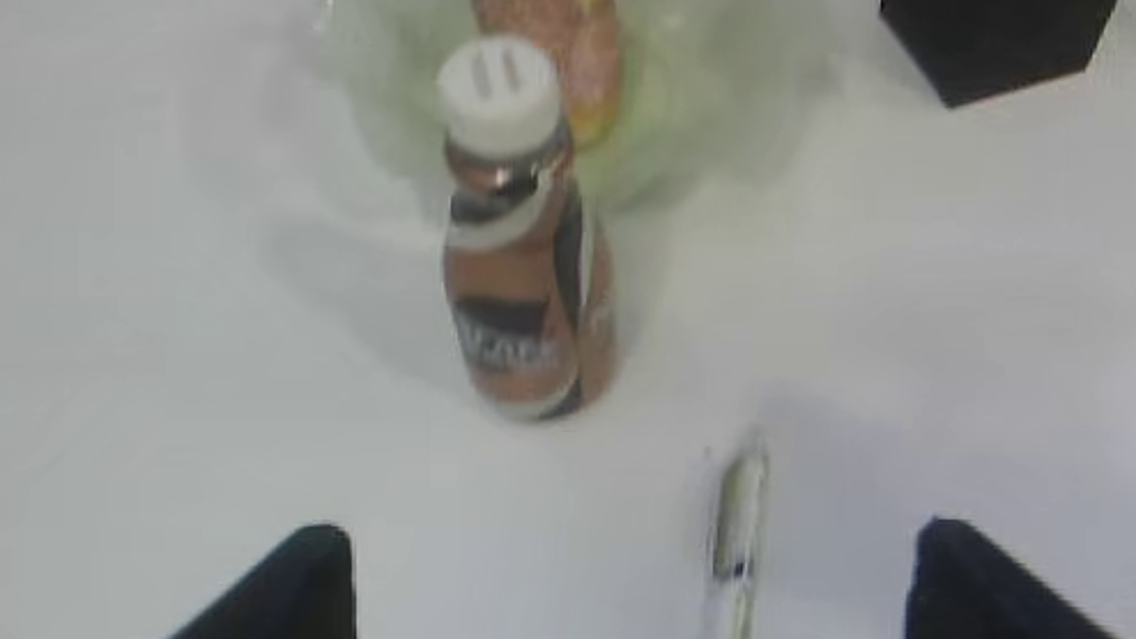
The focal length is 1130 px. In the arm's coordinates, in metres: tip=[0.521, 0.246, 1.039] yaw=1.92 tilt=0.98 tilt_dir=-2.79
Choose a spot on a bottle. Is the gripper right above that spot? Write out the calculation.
Bottle: pixel (527, 263)
Where the gripper would land: below the picture
Gap right in the picture ≈ -0.028 m
Gap up in the picture ≈ 0.165 m
Picture right, in the arm's axes = (cos(yaw), sin(yaw)) = (cos(1.92), sin(1.92)) = (-0.342, 0.940)
Picture up, in the arm's axes = (-sin(yaw), cos(yaw)) = (-0.940, -0.342)
Move = gap right × picture right + gap up × picture up = -0.028 × (-0.342, 0.940) + 0.165 × (-0.940, -0.342) = (-0.146, -0.083) m
Target = tip + move = (0.521, 0.246) + (-0.146, -0.083) = (0.375, 0.163) m
Distance to move = √((-0.146)² + (-0.083)²) = 0.168 m
Lined up (within 0.02 m)? 0.168 ≥ 0.02, so no
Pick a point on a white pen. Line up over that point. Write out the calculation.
White pen: pixel (741, 490)
Where the gripper would land: below the picture
Gap right in the picture ≈ 0.044 m
Gap up in the picture ≈ 0.133 m
Picture right, in the arm's axes = (cos(yaw), sin(yaw)) = (cos(1.92), sin(1.92)) = (-0.342, 0.940)
Picture up, in the arm's axes = (-sin(yaw), cos(yaw)) = (-0.940, -0.342)
Move = gap right × picture right + gap up × picture up = 0.044 × (-0.342, 0.940) + 0.133 × (-0.940, -0.342) = (-0.140, -0.004) m
Target = tip + move = (0.521, 0.246) + (-0.140, -0.004) = (0.381, 0.242) m
Distance to move = √((-0.140)² + (-0.004)²) = 0.140 m
Lined up before the move (within 0.02 m)? 0.140 ≥ 0.02, so no
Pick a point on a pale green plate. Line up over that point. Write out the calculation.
Pale green plate: pixel (727, 33)
Where the gripper would land: below the picture
Gap right in the picture ≈ 0.050 m
Gap up in the picture ≈ 0.355 m
Picture right, in the arm's axes = (cos(yaw), sin(yaw)) = (cos(1.92), sin(1.92)) = (-0.342, 0.940)
Picture up, in the arm's axes = (-sin(yaw), cos(yaw)) = (-0.940, -0.342)
Move = gap right × picture right + gap up × picture up = 0.050 × (-0.342, 0.940) + 0.355 × (-0.940, -0.342) = (-0.351, -0.074) m
Target = tip + move = (0.521, 0.246) + (-0.351, -0.074) = (0.170, 0.172) m
Distance to move = √((-0.351)² + (-0.074)²) = 0.359 m
Lined up before the move (within 0.02 m)? 0.359 ≥ 0.02, so no
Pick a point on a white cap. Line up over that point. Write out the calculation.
White cap: pixel (497, 83)
Where the gripper would land: below the picture
Gap right in the picture ≈ -0.034 m
Gap up in the picture ≈ 0.178 m
Picture right, in the arm's axes = (cos(yaw), sin(yaw)) = (cos(1.92), sin(1.92)) = (-0.342, 0.940)
Picture up, in the arm's axes = (-sin(yaw), cos(yaw)) = (-0.940, -0.342)
Move = gap right × picture right + gap up × picture up = -0.034 × (-0.342, 0.940) + 0.178 × (-0.940, -0.342) = (-0.156, -0.093) m
Target = tip + move = (0.521, 0.246) + (-0.156, -0.093) = (0.365, 0.153) m
Distance to move = √((-0.156)² + (-0.093)²) = 0.182 m
Lined up before the move (within 0.02 m)? 0.182 ≥ 0.02, so no
